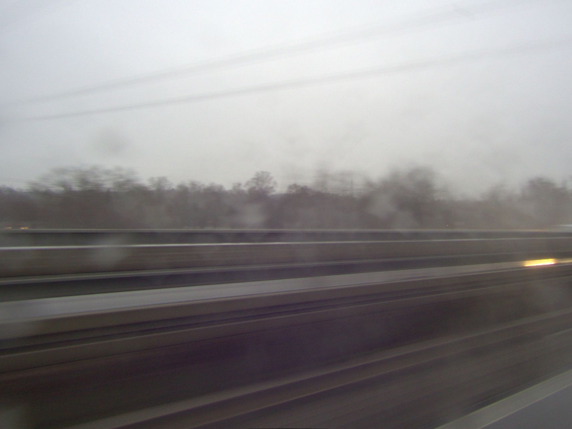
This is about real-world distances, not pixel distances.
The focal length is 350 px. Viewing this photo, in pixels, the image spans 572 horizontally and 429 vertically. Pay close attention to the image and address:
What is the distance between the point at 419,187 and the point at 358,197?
6748 mm

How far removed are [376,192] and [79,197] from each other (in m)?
26.1

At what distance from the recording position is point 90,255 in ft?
8.28

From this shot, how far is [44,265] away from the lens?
2.39 metres

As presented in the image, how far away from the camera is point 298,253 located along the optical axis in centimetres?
345

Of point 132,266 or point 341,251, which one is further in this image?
point 341,251

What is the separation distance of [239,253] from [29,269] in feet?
4.98

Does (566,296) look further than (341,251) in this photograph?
Yes

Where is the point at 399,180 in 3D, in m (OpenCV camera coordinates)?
(9.81, -2.87, 30.35)

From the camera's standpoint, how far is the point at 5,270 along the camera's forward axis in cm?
227

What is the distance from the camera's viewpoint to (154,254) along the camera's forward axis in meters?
2.76

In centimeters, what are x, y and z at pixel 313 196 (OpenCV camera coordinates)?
(191, -122, 2450)

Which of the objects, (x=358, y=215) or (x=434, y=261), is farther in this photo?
(x=358, y=215)

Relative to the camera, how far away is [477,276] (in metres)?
4.65

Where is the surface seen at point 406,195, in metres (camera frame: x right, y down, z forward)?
(10.34, -1.55, 30.07)

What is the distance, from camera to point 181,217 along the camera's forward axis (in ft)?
13.5

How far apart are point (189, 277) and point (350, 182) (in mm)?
23097

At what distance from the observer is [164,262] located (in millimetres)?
2824

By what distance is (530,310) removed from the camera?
5.33 m

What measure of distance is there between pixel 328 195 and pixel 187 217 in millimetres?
21577

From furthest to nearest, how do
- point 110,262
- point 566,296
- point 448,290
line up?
1. point 566,296
2. point 448,290
3. point 110,262

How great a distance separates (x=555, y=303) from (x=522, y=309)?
916 millimetres

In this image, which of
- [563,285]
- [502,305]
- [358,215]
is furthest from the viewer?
[358,215]
